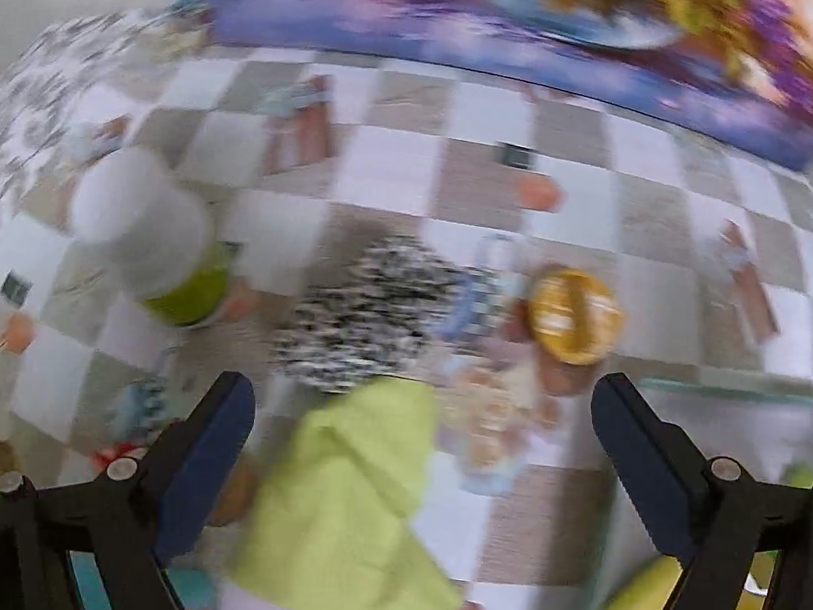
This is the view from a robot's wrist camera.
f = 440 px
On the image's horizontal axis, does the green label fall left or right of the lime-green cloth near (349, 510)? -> left
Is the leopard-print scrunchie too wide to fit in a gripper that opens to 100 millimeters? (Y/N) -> N
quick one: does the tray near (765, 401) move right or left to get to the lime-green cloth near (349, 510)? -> left
